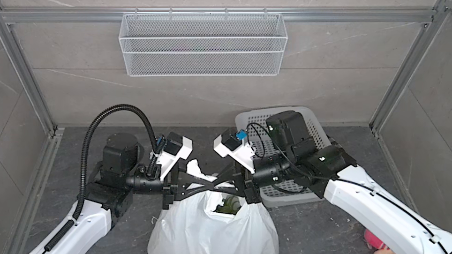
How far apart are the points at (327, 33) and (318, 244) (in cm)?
61.0
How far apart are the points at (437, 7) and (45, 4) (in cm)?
106.3
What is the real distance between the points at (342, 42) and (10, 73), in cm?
101.1
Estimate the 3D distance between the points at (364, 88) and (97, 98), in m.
0.90
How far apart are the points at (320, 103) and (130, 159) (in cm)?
79.3
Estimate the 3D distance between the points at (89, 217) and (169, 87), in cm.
67.7
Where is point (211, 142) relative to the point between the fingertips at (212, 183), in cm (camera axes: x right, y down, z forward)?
-0.3, -8.2, -5.5
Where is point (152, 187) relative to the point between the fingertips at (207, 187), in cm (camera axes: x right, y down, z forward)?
-10.9, -0.3, -4.4
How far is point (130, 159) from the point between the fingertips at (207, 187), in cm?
17.4
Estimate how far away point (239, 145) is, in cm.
62.5
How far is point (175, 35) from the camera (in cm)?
99.9
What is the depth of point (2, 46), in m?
0.98
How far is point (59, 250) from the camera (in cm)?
48.9
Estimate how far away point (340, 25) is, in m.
0.98
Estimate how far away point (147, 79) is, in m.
1.11
